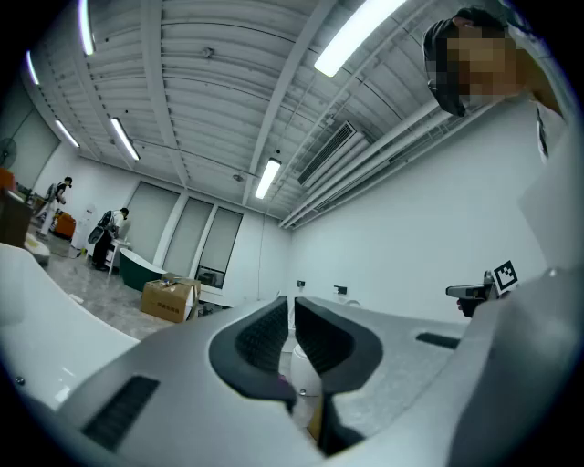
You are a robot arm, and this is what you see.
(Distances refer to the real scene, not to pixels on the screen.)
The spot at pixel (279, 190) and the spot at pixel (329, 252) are one hundred seventy-six centimetres apart.
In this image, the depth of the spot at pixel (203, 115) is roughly one hundred forty-seven centimetres.
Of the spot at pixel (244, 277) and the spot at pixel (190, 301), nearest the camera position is the spot at pixel (190, 301).
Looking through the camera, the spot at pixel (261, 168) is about two hundred forty-nine centimetres away.
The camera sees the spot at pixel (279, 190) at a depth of three hundred six centimetres.
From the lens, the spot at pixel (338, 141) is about one hundred forty-six centimetres away.
